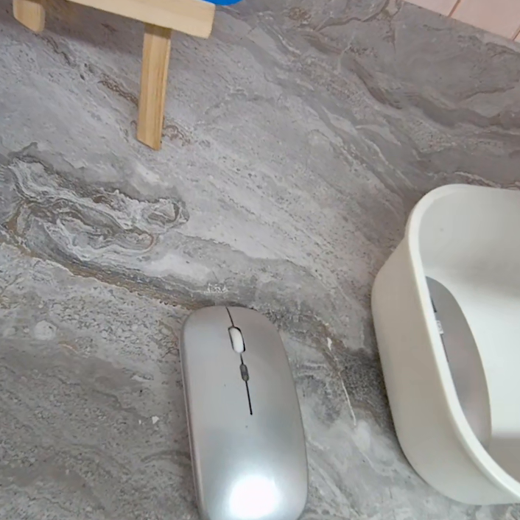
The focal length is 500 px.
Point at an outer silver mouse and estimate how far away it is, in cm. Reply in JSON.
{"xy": [241, 400], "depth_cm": 23.4}
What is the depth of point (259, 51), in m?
0.381
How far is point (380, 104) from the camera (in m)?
0.392
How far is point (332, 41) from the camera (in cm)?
40.9
